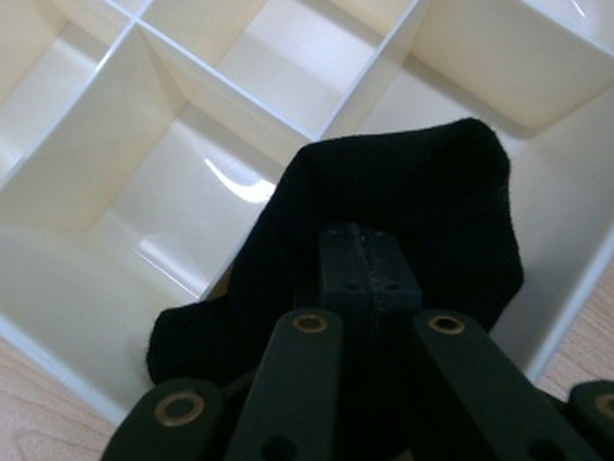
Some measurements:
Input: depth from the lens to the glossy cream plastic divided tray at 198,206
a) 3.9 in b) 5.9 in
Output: b
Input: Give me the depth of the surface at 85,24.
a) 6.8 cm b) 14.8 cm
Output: b
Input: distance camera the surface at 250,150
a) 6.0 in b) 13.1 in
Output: a
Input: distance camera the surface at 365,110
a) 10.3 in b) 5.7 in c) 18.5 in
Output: b
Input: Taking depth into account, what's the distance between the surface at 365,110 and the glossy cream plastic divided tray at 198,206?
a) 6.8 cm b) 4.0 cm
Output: a
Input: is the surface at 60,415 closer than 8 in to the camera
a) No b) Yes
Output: b
